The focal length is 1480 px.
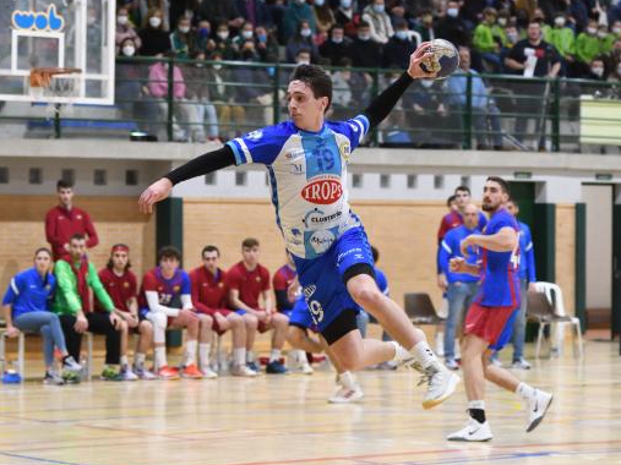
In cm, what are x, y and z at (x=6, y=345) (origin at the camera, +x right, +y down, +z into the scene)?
(-440, 164, 2132)

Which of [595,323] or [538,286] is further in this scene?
[595,323]

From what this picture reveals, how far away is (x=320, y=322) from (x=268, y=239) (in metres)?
13.6

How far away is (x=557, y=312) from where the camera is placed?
914 inches

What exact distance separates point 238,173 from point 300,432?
11.3 meters

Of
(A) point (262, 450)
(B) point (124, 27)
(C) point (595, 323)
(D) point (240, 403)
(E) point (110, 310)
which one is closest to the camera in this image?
(A) point (262, 450)

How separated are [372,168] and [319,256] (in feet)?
47.2

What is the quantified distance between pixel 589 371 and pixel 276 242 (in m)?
6.00

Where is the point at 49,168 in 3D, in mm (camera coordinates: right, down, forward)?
(-3899, -961, 22006)

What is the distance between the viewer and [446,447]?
11392 millimetres

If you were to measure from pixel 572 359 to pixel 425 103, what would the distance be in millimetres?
5009

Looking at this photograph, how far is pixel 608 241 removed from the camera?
3247 cm

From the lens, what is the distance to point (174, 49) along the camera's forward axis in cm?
2316

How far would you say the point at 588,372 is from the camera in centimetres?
1966

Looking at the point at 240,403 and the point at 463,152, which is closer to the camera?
the point at 240,403

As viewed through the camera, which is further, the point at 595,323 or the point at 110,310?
the point at 595,323

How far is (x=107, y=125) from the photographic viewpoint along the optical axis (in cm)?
2166

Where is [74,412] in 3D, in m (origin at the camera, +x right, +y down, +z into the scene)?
(-2.25, 1.72, 14.04)

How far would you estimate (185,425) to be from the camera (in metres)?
13.0

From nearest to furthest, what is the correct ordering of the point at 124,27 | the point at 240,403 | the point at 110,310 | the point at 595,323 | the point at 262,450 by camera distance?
the point at 262,450, the point at 240,403, the point at 110,310, the point at 124,27, the point at 595,323

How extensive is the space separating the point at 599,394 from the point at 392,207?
870cm

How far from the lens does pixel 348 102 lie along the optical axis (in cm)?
2332

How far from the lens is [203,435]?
40.0 ft
